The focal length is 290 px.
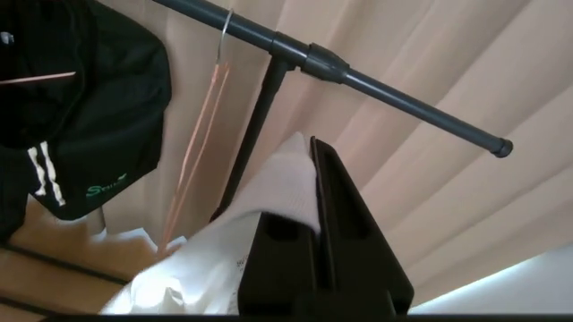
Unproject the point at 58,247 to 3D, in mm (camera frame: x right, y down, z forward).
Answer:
(-904, 347, 1149)

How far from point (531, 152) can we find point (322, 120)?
463 mm

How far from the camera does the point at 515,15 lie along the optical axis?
0.478 meters

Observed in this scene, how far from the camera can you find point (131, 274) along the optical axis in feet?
3.877

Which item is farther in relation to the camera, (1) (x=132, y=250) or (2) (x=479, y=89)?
(1) (x=132, y=250)

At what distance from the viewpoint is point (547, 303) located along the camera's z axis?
82.3cm

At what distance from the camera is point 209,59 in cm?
67.4

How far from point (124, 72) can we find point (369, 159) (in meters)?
0.586

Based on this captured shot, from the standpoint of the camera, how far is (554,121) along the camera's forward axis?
1.899ft

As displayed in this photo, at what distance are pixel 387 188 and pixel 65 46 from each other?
0.774m

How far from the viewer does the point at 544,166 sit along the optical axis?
0.656 m

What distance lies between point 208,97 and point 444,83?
52.5 centimetres

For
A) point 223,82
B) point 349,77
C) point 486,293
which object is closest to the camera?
point 349,77

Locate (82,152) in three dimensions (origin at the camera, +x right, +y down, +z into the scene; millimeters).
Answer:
(-387, -14, 552)

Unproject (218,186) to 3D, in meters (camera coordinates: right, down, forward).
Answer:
(-0.230, 0.090, 1.003)

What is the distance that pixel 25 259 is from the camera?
1.080m

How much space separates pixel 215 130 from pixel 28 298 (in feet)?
3.007

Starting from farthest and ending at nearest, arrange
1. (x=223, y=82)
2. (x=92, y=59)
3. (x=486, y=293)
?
(x=486, y=293), (x=223, y=82), (x=92, y=59)

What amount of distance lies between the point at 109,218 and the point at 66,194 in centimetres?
75.5

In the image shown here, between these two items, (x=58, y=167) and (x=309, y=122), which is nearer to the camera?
(x=58, y=167)

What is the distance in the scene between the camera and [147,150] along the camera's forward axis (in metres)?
0.707

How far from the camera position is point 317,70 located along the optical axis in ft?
1.058
